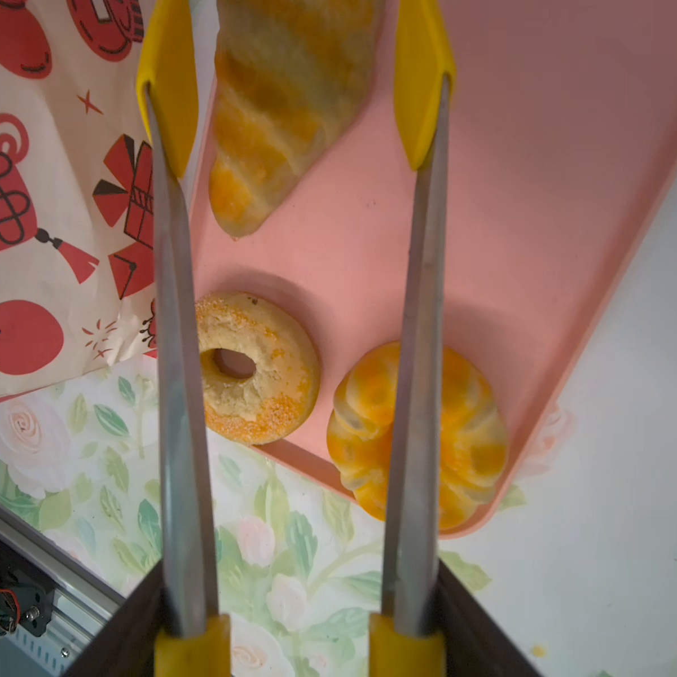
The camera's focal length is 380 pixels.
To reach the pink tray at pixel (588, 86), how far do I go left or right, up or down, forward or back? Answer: Right 12.4cm, up 11.1cm, forward 13.3cm.
